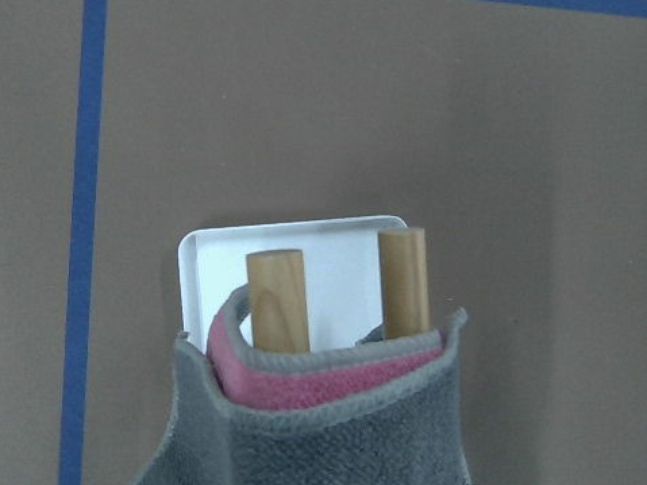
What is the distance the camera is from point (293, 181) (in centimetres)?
29.0

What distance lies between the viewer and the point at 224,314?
17.9 cm

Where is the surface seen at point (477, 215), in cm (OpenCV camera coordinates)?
(7.4, -1.3, 30.3)

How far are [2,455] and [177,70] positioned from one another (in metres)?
0.189

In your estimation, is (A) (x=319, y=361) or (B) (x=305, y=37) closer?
(A) (x=319, y=361)

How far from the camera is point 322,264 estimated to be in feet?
0.961

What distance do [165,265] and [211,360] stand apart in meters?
0.117

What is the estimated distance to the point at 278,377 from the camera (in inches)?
6.12

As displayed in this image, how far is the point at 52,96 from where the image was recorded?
0.896 feet

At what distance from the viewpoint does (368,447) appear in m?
0.159

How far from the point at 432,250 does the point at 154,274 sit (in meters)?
0.130

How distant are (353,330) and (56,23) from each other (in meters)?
0.192

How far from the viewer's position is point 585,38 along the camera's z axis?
30.4cm

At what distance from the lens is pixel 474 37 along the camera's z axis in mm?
297

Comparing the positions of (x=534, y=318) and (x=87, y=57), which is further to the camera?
(x=534, y=318)

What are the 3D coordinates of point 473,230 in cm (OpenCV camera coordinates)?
(7.2, -0.6, 30.4)

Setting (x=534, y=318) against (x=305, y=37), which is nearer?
(x=305, y=37)
